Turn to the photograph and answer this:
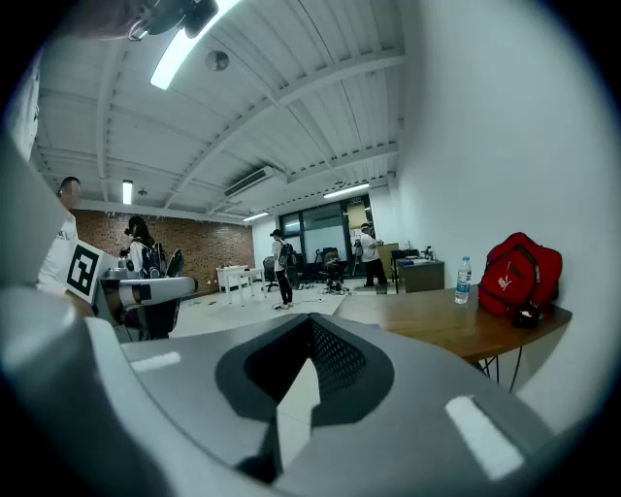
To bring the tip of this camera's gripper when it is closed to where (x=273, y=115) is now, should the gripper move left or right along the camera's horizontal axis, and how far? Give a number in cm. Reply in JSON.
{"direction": "left", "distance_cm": 50.9}

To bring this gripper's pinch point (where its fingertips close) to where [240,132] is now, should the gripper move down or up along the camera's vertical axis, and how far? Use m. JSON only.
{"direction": "up", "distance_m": 1.495}

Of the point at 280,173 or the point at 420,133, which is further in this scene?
the point at 280,173

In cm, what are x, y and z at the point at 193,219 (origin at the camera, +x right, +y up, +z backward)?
(-373.1, 74.1, -388.7)

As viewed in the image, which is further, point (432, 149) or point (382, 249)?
point (382, 249)

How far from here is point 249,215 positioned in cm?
530.3

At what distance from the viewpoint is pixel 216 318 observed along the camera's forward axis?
226.8cm

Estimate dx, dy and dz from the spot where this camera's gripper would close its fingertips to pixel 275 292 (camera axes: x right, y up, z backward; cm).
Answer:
(-98.5, -129.4, -371.4)

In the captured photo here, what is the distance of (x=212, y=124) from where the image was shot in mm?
1461

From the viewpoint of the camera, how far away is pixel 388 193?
3.713 meters

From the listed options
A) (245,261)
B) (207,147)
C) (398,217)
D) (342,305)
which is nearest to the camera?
(342,305)

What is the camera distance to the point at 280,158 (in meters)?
2.588

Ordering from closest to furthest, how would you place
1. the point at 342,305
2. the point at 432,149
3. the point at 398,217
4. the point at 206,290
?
the point at 342,305 < the point at 432,149 < the point at 398,217 < the point at 206,290

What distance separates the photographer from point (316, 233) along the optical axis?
4.934 metres

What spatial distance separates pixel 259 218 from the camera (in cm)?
540.4

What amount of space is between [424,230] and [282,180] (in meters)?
2.776

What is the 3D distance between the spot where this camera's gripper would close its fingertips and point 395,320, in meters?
0.608

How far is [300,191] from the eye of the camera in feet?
13.739

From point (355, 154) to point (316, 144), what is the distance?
33.71 inches

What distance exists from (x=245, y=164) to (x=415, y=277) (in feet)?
11.011

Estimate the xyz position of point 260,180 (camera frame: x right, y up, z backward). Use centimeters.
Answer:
(-99.1, 123.1, -264.4)

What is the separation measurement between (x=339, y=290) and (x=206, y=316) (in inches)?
114.66

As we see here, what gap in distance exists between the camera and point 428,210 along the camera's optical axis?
1607 mm

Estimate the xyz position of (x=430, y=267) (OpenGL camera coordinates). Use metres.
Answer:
(1.346, -0.274, -1.387)

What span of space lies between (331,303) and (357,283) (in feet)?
4.307

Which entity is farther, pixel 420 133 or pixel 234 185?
pixel 234 185

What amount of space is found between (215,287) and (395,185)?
6178 millimetres
